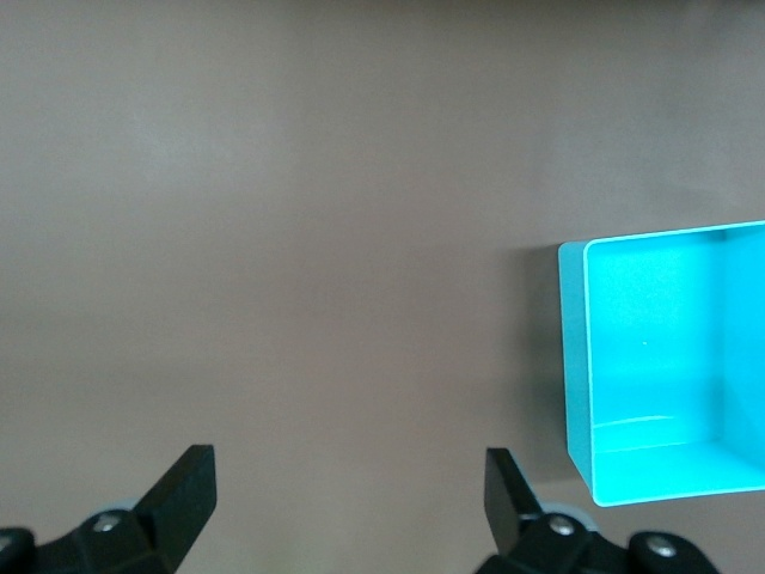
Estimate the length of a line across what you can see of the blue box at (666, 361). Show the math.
Real span ≈ 33.0 cm
Edge pixels: (661, 232), (673, 498)
Span in the image = √((673 − 661)² + (498 − 232)²) = 266 px
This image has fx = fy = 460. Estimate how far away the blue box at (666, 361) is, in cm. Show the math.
Depth = focal length × real span / span in the image = 460 × 33.0 / 266 = 57.1 cm
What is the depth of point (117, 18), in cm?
55.5
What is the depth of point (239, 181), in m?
0.586
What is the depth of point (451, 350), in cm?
62.3
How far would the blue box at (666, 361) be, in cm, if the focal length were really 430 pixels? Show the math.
Depth = focal length × real span / span in the image = 430 × 33.0 / 266 = 53.3 cm
